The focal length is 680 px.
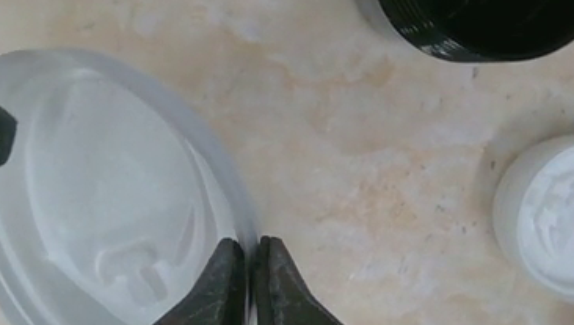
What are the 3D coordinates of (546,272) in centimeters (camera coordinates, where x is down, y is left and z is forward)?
(6.1, -14.4, 37.8)

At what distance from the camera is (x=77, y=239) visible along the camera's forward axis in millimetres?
170

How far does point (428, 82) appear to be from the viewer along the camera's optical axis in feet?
1.300

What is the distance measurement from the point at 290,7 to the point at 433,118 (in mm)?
105

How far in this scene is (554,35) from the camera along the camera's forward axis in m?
0.268

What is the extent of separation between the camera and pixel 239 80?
382 mm

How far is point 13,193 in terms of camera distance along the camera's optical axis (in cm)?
17.3

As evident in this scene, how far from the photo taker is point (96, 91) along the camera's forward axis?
152 millimetres

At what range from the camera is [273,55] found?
0.383 meters

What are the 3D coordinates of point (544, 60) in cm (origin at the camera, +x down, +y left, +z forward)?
(-6.0, -15.3, 40.4)

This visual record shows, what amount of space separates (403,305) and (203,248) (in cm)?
28.0

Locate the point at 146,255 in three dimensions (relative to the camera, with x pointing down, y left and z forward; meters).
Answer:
(0.022, 0.034, 0.163)

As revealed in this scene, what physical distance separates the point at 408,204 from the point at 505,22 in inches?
5.30

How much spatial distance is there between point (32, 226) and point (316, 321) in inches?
4.14

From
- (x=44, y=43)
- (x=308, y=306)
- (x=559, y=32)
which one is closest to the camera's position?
(x=308, y=306)

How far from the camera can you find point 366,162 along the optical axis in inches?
15.66

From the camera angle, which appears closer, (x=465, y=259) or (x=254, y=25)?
(x=254, y=25)

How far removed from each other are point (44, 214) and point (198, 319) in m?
0.092

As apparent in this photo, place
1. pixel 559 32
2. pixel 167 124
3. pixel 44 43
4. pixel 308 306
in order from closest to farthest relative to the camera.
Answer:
1. pixel 308 306
2. pixel 167 124
3. pixel 559 32
4. pixel 44 43

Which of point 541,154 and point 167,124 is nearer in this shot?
point 167,124

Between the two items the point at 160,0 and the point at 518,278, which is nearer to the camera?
the point at 160,0

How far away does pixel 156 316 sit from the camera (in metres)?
0.168
